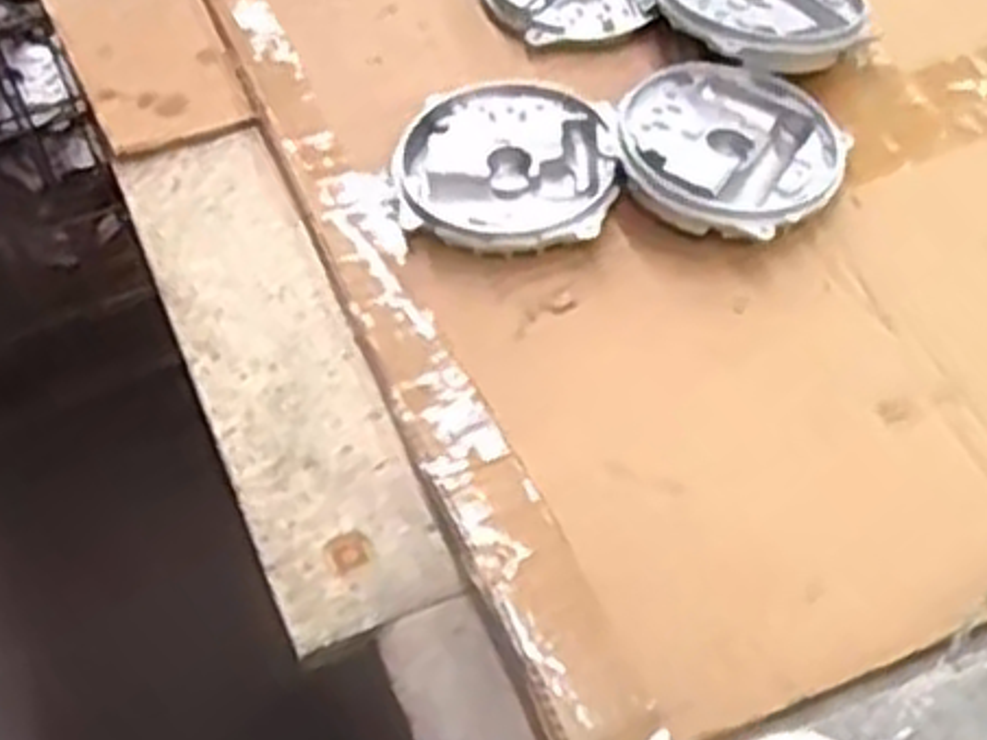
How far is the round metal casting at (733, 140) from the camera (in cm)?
67.4
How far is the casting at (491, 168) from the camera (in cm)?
67.9
